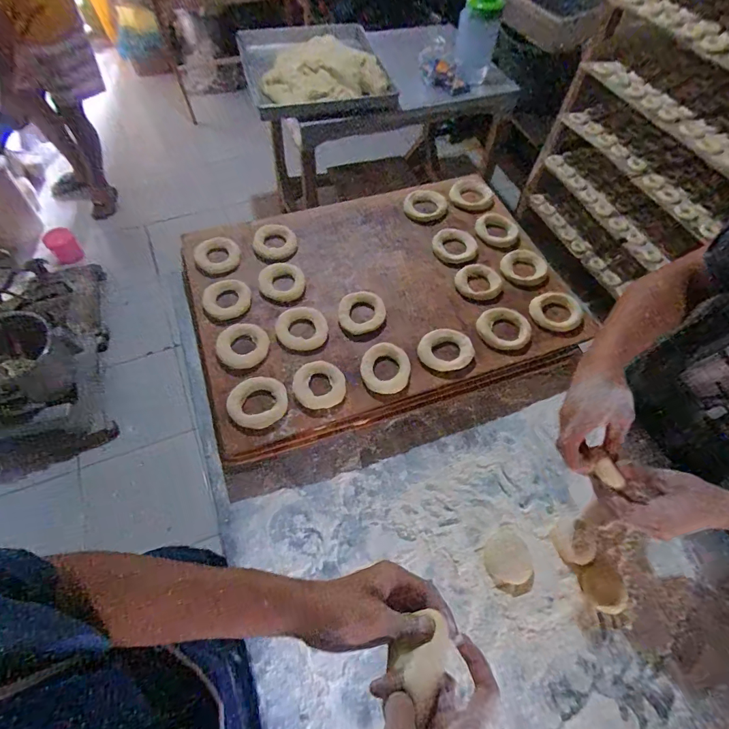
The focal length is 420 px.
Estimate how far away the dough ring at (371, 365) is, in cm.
60.7
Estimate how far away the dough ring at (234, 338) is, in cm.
62.7
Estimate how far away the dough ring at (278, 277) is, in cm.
68.5
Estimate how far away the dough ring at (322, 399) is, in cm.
59.3
